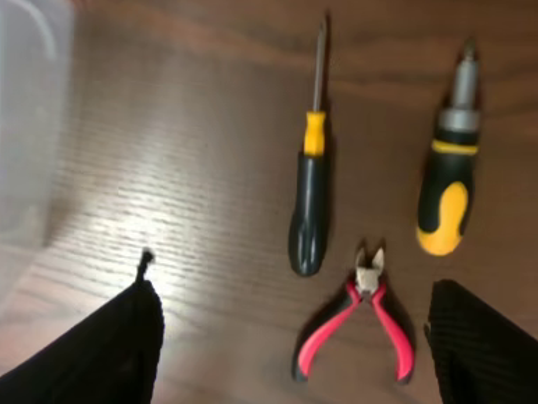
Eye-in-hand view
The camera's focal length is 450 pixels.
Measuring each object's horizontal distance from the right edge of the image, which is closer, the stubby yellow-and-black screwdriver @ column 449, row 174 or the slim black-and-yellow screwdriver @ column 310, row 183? the stubby yellow-and-black screwdriver
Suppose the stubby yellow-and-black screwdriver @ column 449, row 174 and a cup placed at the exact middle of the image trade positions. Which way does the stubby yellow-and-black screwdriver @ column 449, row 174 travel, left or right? left
